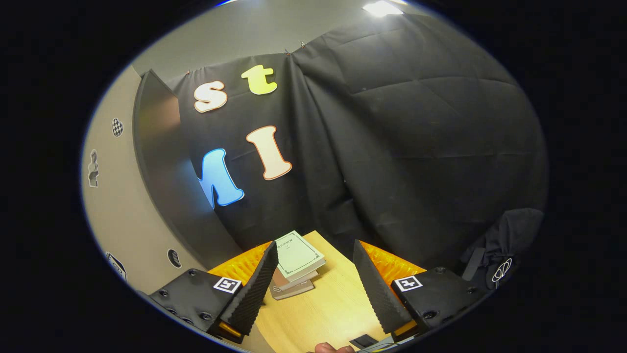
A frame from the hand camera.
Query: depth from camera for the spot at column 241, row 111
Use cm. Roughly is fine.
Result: The camera is 70 centimeters from the spot at column 241, row 111.
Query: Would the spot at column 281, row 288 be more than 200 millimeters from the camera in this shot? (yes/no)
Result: yes
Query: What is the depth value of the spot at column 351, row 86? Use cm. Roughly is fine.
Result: About 58 centimeters.
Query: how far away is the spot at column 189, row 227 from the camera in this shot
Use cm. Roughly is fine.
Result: About 27 centimeters from the camera.
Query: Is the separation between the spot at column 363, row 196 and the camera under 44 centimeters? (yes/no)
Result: no
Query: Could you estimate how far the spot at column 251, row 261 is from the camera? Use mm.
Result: About 103 millimeters from the camera.
